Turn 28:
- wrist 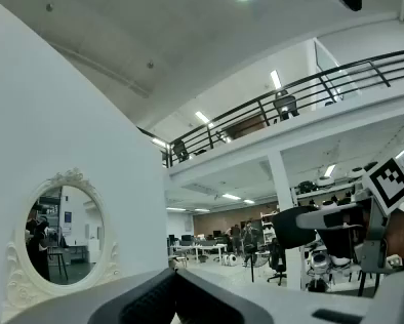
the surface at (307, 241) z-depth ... 241 mm
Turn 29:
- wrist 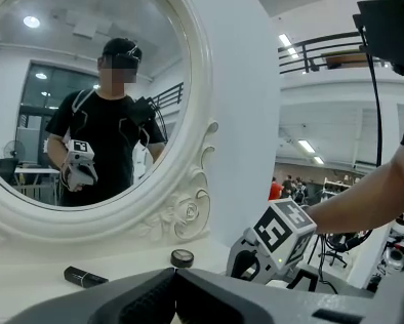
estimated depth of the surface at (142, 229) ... 283 mm
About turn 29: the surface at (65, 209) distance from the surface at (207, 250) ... 337 mm
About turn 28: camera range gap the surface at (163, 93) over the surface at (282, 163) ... 2138 mm
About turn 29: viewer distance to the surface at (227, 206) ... 515 mm
